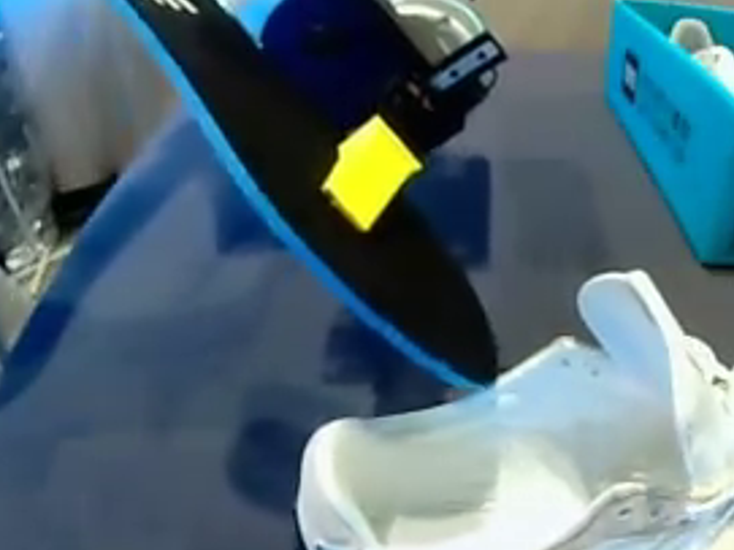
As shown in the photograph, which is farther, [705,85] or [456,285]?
[705,85]

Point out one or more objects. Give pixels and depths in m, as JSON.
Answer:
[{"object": "insole", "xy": [280, 150], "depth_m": 0.182}]

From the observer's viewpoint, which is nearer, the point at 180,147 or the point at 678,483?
the point at 678,483

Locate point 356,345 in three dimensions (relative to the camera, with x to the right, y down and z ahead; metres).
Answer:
(-0.008, 0.049, 0.400)

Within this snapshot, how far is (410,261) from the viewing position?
0.706 ft

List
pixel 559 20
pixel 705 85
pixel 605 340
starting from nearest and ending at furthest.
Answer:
pixel 605 340
pixel 705 85
pixel 559 20

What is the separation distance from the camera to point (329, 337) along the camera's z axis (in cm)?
41.2

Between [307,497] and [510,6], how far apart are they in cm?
165.1

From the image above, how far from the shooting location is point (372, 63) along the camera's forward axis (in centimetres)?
27.3

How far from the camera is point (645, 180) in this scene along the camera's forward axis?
1.674 ft

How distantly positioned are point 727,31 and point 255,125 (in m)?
0.681

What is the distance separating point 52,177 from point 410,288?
108.56 inches

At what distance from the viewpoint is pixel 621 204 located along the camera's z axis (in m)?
0.482

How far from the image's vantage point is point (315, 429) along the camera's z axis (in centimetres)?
35.1

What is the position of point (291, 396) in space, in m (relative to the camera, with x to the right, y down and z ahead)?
(-0.052, 0.079, 0.375)

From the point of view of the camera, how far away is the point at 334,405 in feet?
1.189

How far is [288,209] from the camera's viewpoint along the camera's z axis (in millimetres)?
166

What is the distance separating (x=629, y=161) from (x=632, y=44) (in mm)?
137
